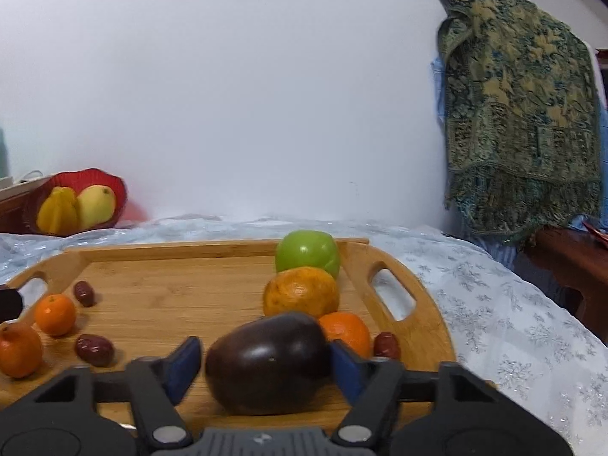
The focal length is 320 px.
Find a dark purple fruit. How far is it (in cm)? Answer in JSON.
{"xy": [268, 367], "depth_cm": 11.6}
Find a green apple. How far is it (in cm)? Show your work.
Location: (304, 248)
Opposite edges: (276, 249), (339, 256)
Apparent size = sqrt((339 - 276)^2 + (256 - 249)^2) = 63 px
Real size ≈ 5.4 cm
Depth = focal length * real size / apparent size = 320 * 5.4 / 63 = 27.4 cm
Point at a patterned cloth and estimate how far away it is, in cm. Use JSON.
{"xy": [507, 140], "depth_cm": 47.3}
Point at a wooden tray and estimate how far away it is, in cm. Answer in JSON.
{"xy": [162, 293], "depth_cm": 28.3}
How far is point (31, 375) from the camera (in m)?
0.172
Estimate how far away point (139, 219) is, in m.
0.694
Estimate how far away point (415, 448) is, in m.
0.049
